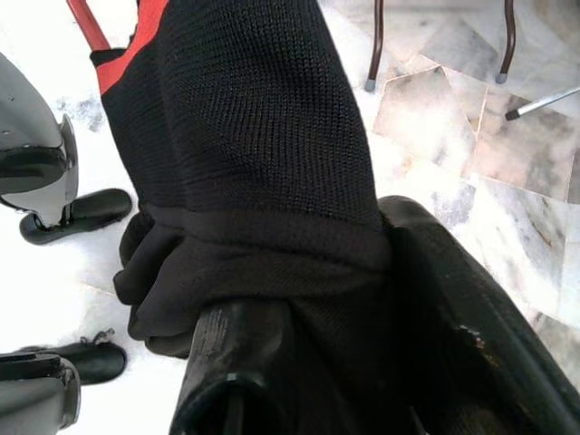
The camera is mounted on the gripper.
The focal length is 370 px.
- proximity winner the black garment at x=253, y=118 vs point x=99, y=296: The black garment at x=253, y=118.
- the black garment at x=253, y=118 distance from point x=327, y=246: 1.0 inches.
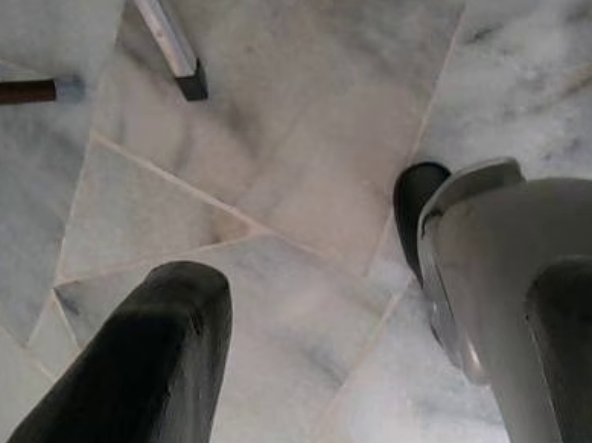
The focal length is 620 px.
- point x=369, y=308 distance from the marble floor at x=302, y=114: 7.9 inches.
